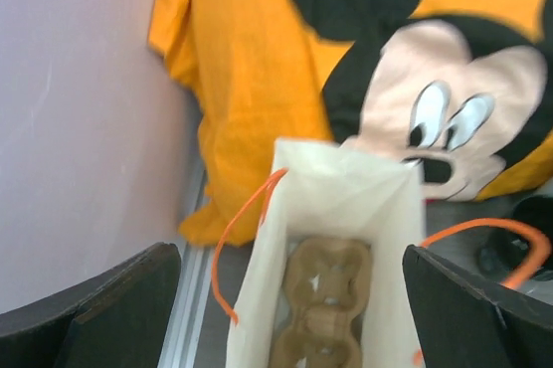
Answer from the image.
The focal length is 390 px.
How far does the black cup sit from the gripper fingertips? Measure in cm. A rough figure will do. Tell me briefly.
Answer: roughly 42 centimetres
How far does the paper bag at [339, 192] sit from the gripper fingertips? Measure in cm. A rough figure will do. Tell me briefly.
Answer: roughly 22 centimetres
